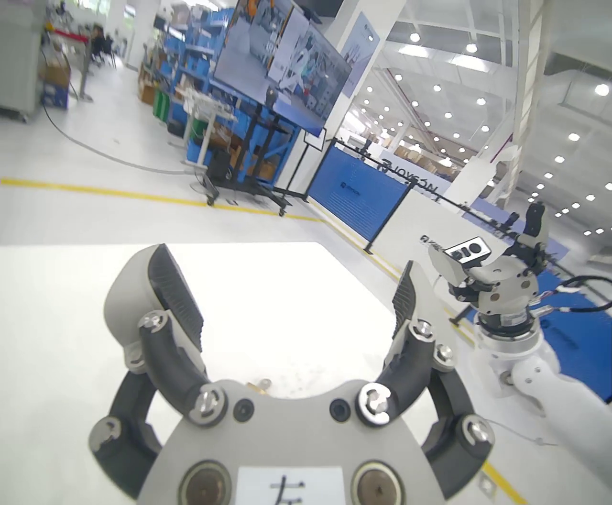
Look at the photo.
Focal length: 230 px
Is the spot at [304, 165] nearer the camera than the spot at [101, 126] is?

no

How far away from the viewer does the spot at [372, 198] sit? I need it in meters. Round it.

3.2

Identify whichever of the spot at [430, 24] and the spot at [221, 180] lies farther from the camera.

spot at [430, 24]

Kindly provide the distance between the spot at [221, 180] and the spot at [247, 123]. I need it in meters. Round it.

0.8

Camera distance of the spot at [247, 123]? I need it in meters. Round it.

2.7

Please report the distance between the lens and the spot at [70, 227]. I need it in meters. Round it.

1.2

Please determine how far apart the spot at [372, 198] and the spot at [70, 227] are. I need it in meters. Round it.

3.2

